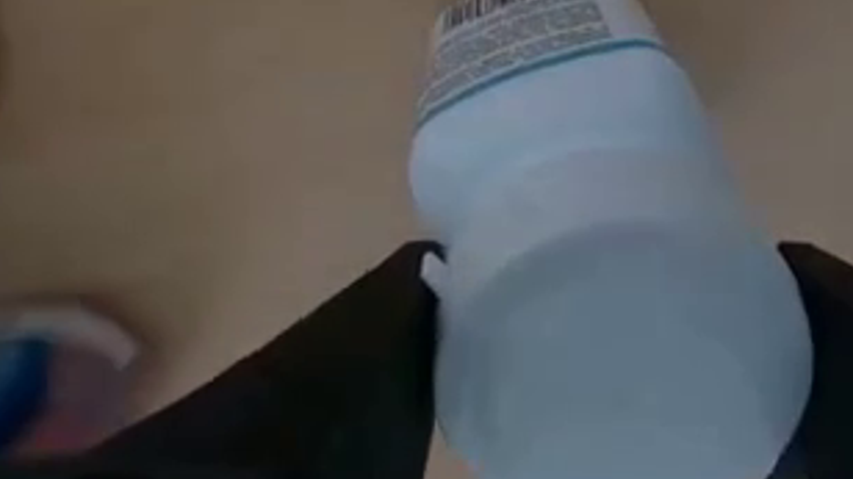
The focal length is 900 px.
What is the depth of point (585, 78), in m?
0.105
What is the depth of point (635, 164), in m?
0.091
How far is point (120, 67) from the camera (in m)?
0.166
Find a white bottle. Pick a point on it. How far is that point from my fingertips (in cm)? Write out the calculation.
Where the fingertips would meet: pixel (612, 292), depth ≈ 11.0 cm
White bottle: pixel (624, 350), depth ≈ 8.5 cm
Ahead = object depth - fingertip depth = 8.5 - 11.0 = -2.5 cm
Right of the fingertips ≈ -0.1 cm
Down from the fingertips ≈ 0.1 cm
Straight-line distance = sqrt(ahead^2 + right^2 + down^2) = sqrt((-2.5)^2 + (-0.1)^2 + 0.1^2) = 2.5 cm
